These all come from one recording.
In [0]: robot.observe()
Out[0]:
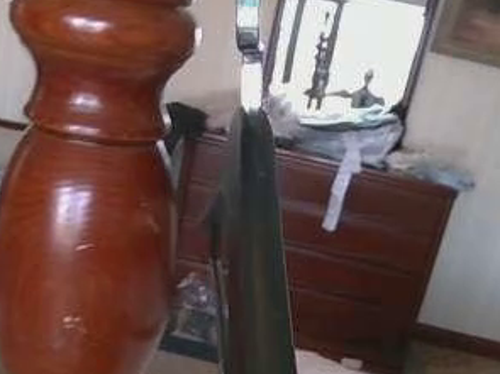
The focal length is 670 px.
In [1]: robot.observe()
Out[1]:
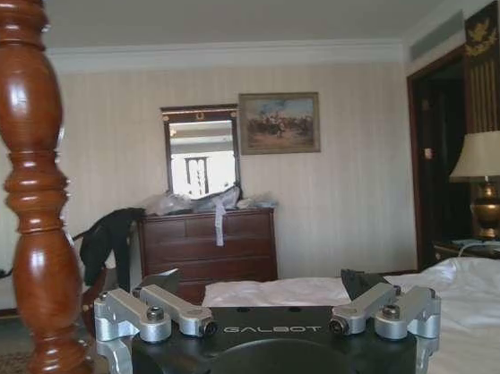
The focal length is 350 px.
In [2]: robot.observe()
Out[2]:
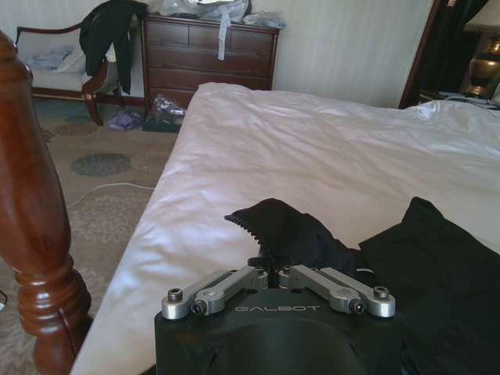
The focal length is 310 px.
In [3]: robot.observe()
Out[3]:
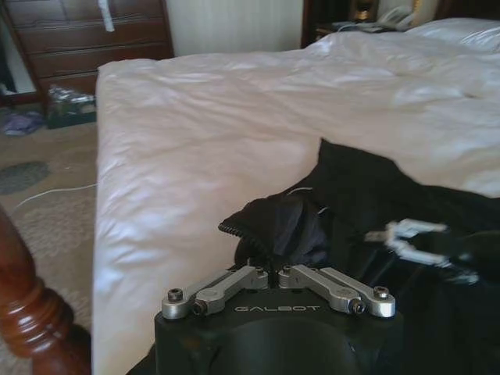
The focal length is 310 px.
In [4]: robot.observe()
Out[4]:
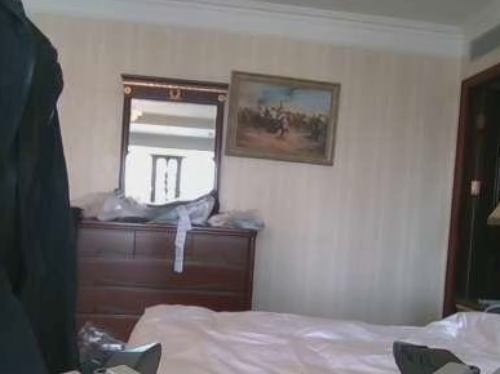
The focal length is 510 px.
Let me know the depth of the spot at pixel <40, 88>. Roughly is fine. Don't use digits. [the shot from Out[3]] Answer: two hundred forty-nine centimetres
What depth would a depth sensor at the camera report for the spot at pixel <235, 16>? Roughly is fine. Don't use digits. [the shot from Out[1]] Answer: three hundred three centimetres
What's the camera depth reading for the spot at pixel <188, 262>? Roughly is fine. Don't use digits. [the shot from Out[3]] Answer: forty-one centimetres
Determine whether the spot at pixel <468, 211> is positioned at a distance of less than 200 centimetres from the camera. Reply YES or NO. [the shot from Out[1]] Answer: NO
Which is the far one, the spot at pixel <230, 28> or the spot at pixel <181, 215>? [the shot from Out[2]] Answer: the spot at pixel <230, 28>
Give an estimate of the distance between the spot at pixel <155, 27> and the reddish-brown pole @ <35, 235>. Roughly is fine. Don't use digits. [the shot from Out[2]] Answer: two hundred sixty-four centimetres
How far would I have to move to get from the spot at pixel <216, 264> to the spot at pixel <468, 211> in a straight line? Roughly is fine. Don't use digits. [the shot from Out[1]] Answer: two hundred fifty-six centimetres
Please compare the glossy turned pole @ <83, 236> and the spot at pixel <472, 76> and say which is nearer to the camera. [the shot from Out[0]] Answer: the glossy turned pole @ <83, 236>
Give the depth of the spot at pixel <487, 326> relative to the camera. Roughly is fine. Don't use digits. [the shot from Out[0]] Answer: three hundred forty-four centimetres
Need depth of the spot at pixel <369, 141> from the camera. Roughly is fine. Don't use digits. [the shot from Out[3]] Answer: seventy-one centimetres
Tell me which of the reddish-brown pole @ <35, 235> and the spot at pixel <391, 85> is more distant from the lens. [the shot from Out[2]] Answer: the spot at pixel <391, 85>
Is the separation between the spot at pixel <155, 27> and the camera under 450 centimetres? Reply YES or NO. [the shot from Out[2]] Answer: YES
